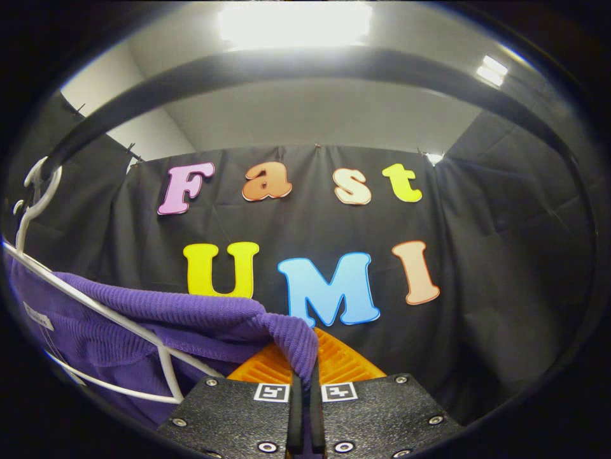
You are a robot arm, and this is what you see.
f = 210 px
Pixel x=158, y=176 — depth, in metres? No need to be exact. 0.88 metres.
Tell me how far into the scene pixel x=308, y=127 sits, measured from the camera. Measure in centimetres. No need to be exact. 228 centimetres.
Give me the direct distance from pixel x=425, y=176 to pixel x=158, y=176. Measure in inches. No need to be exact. 59 inches.
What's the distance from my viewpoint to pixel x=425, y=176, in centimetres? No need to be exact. 99 centimetres.
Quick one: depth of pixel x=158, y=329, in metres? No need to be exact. 0.11 metres.
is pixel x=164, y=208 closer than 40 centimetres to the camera No.
